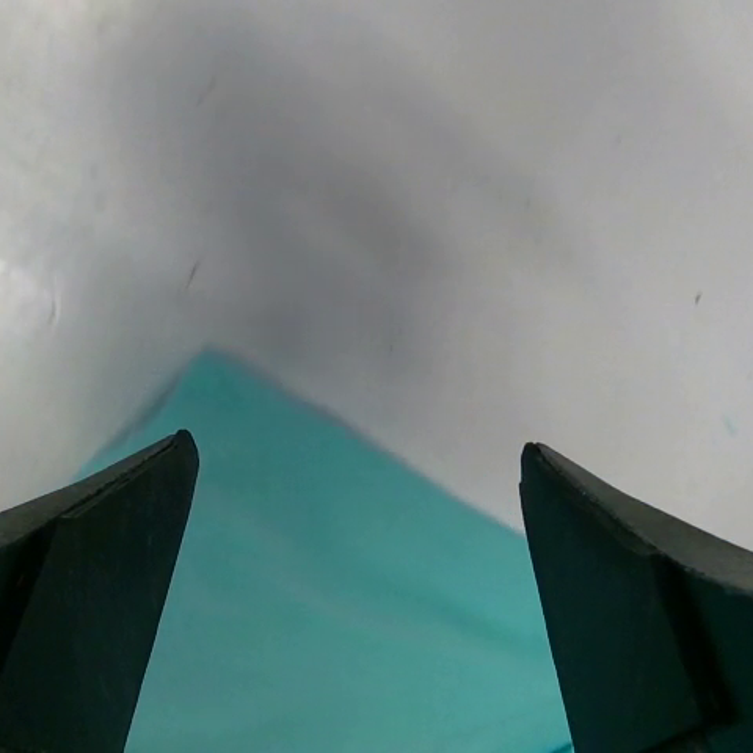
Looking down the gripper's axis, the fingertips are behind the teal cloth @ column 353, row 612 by 0.022 m.
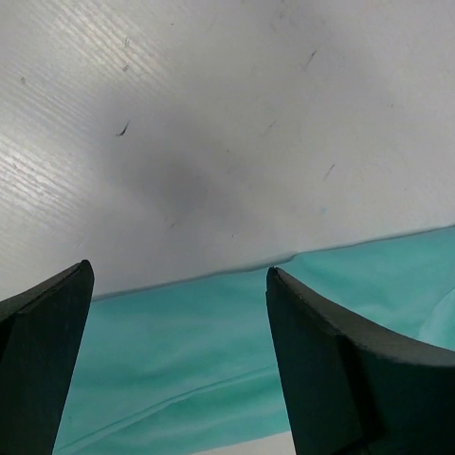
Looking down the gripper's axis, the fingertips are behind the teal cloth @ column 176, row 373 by 0.030 m.
